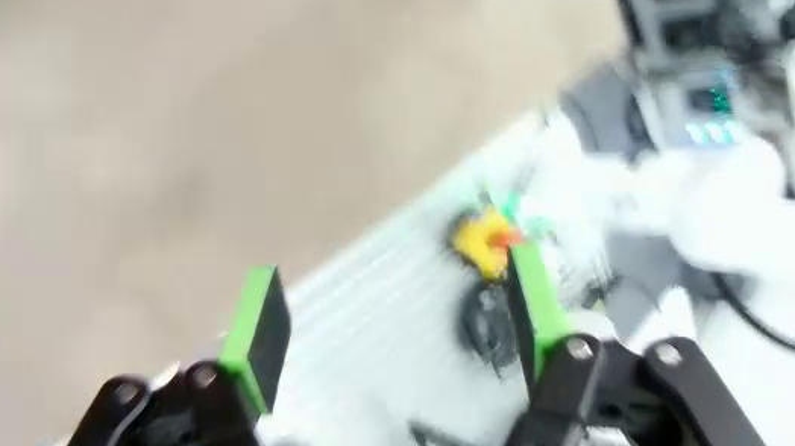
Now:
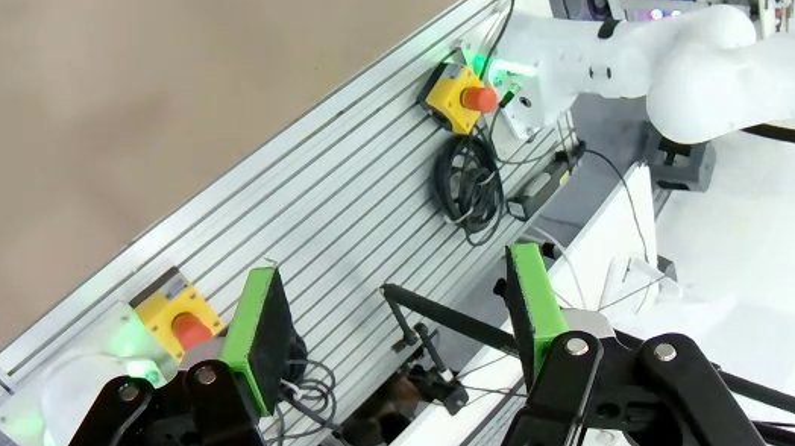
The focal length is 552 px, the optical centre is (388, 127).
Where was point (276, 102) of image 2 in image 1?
[302, 250]
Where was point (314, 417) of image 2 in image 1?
out of view
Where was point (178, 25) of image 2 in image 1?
[209, 176]
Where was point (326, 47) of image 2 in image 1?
[351, 199]
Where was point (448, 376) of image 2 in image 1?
out of view
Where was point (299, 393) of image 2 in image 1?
out of view
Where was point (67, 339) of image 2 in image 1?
out of view
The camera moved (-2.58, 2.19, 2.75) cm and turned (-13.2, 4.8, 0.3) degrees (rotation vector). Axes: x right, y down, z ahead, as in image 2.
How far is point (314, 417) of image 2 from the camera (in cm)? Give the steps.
Same point in image 1: out of view, so can't triangulate
Estimated depth ≈ 73.6 cm
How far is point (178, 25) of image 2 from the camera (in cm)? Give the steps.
Same point in image 1: (209, 176)
Lens distortion: too large to triangulate
Estimated depth ≈ 43.4 cm
